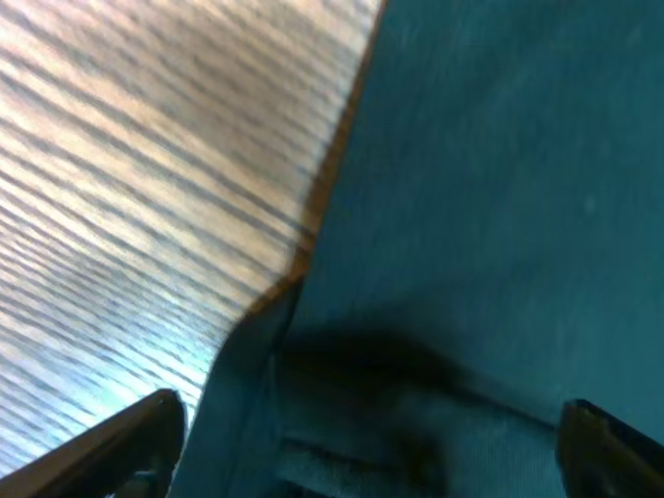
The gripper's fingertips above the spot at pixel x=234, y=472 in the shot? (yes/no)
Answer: Yes.
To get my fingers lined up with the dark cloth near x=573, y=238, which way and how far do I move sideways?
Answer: 5.9 cm right.
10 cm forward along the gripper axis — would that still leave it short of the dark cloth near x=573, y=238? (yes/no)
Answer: No.
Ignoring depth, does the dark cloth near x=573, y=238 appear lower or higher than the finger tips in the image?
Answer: Higher.
